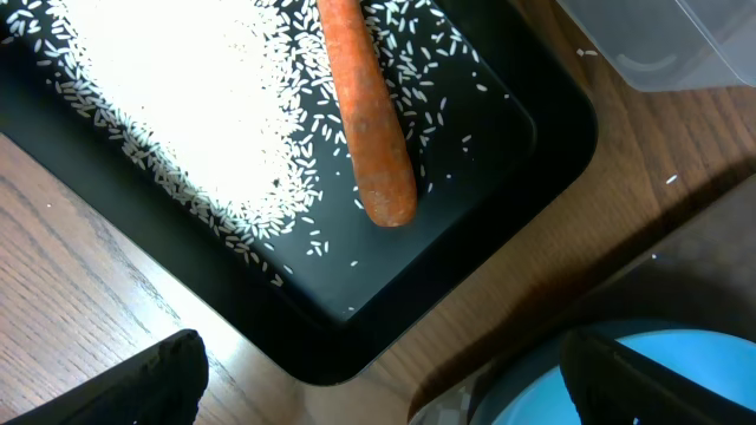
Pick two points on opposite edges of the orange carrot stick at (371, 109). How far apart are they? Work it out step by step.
Real size ≈ 2.5 cm
Edges: (341, 117), (393, 104)
Size in pixels = √((393 - 341)² + (117 - 104)²) = 54 px
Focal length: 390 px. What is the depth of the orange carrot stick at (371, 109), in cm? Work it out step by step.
Depth = focal length × real size / size in pixels = 390 × 2.5 / 54 = 18.1 cm
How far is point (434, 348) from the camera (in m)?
0.232
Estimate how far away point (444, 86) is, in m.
0.197
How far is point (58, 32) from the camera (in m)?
0.183
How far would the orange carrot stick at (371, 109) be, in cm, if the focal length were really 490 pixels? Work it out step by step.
Depth = focal length × real size / size in pixels = 490 × 2.5 / 54 = 22.7 cm
